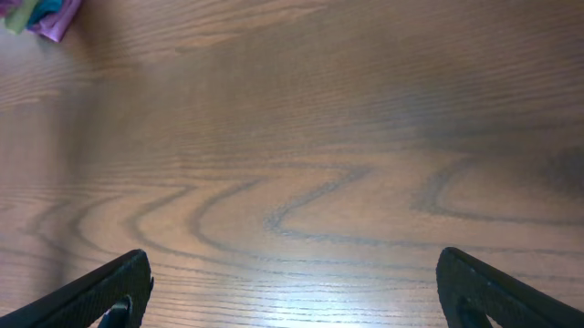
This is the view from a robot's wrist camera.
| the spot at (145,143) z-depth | 37.8cm. |
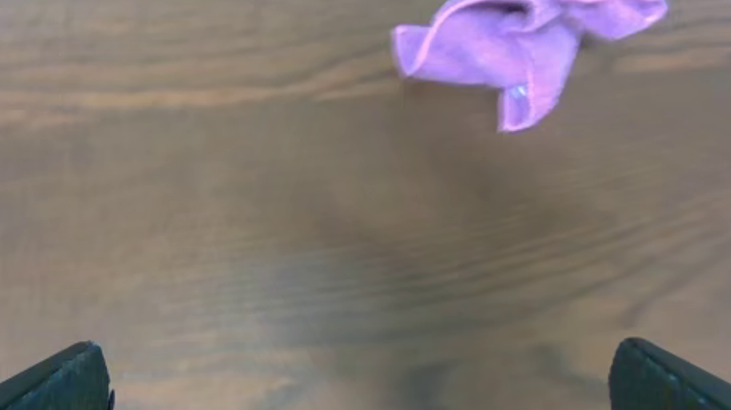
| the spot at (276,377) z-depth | 25.9cm. |
